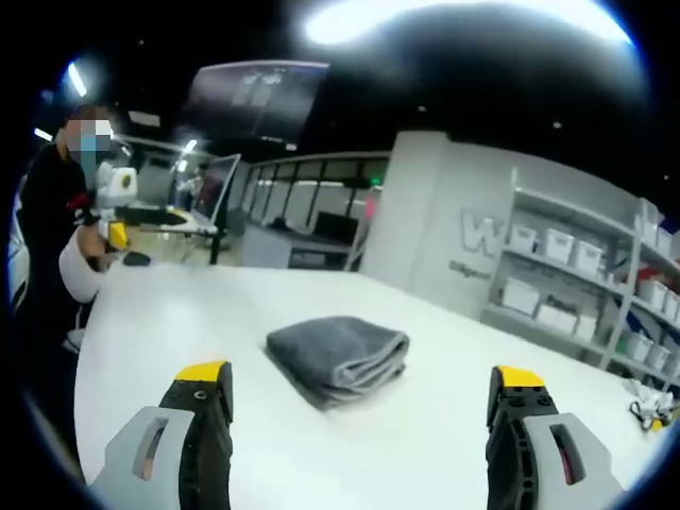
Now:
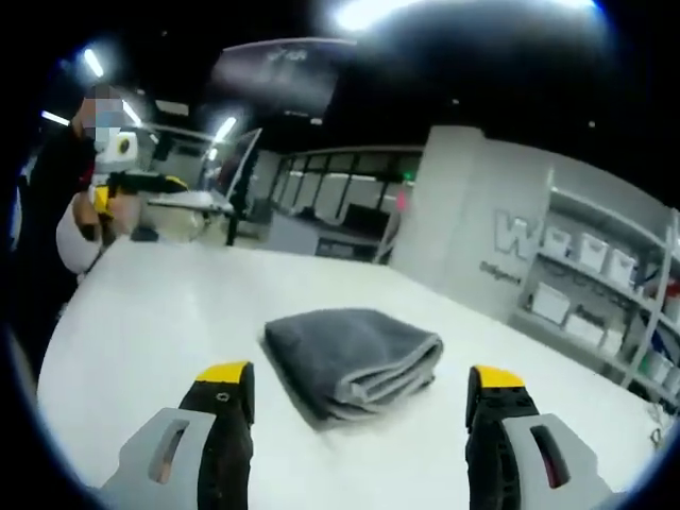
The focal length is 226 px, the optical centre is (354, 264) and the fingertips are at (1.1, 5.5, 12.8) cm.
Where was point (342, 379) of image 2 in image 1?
[334, 370]
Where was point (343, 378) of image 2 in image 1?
[335, 369]
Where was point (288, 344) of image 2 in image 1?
[288, 348]
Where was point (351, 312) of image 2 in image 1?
[334, 319]
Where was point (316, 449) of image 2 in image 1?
[321, 426]
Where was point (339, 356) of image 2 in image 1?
[329, 353]
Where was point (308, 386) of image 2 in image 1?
[309, 377]
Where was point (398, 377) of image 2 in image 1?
[376, 367]
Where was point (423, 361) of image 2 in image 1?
[395, 353]
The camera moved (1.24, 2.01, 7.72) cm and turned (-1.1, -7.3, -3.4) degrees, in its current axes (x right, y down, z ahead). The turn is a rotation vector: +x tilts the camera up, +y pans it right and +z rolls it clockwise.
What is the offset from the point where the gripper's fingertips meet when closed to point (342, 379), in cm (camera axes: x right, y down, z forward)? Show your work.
In image 1: (334, 370)
Lens distortion: too large to triangulate
Depth by eye ~ 18.0 cm
Right of the camera ~ -1.1 cm
Down from the camera ~ 10.1 cm
From the fingertips = (right, down, depth) - fingertips = (-1.1, 10.1, 18.0) - (1.1, 5.5, 12.8) = (-2.2, 4.6, 5.2) cm
Is that point where the fingertips would close? no
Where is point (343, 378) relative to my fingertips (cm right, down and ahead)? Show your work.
In image 1: (335, 369)
Lens distortion: too large to triangulate
Depth by eye ~ 18.2 cm
Right of the camera ~ -1.0 cm
Down from the camera ~ 10.1 cm
From the fingertips = (right, down, depth) - fingertips = (-1.0, 10.1, 18.2) - (1.1, 5.5, 12.8) = (-2.1, 4.6, 5.4) cm
Is that point where the fingertips would close? no
